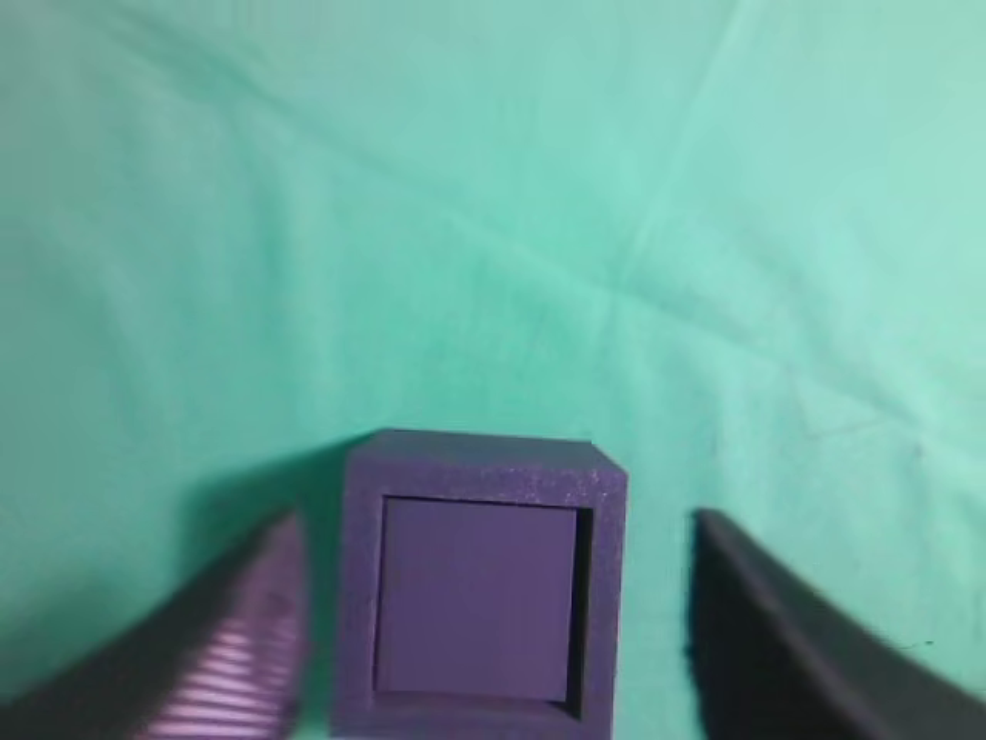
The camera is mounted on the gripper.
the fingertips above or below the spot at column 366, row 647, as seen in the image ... Above.
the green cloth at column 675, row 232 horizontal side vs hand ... Right.
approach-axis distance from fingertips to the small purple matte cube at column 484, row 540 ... 8 cm.
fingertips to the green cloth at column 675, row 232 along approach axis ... 18 cm.
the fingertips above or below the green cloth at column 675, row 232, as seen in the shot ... Below.
